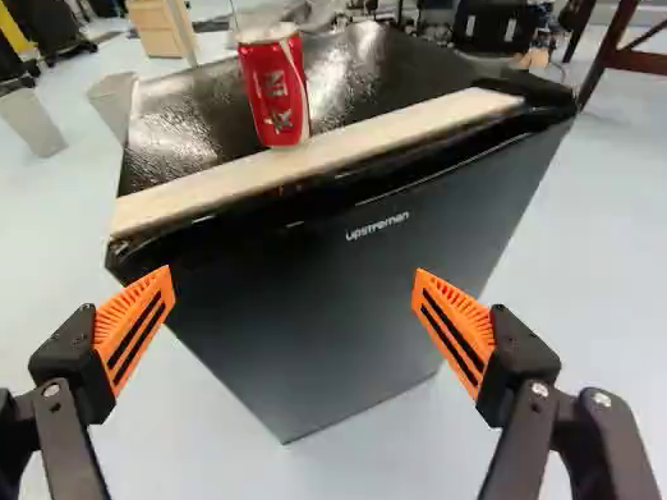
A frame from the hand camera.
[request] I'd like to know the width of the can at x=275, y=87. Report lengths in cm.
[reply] About 5.5 centimeters across.
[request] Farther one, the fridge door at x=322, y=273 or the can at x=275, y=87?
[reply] The fridge door, it's more distant.
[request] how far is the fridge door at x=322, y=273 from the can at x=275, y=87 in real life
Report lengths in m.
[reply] Around 0.194 meters.
